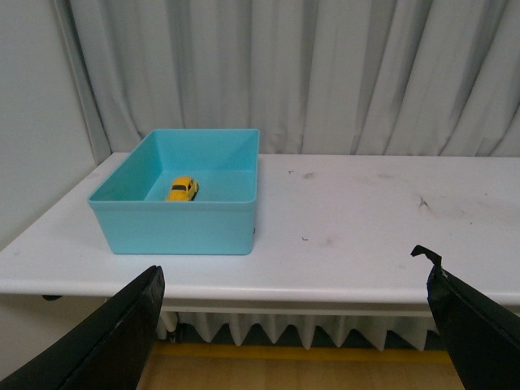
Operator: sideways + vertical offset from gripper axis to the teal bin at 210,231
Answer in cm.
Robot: 8.0 cm to the left / 20.5 cm down.
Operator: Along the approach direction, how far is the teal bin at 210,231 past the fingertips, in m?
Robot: Around 0.307 m.
